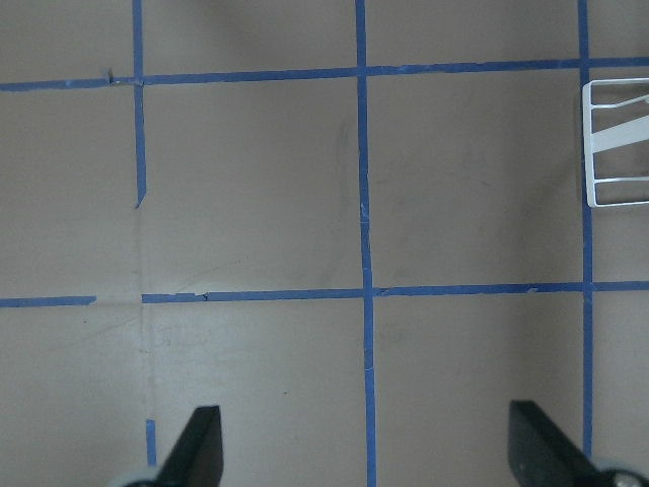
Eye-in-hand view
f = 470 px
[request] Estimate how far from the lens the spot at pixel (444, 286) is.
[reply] 511 millimeters
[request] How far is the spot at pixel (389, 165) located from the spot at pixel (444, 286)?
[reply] 143 millimeters
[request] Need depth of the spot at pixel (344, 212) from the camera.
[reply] 511 millimeters
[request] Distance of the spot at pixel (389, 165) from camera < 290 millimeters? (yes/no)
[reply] No
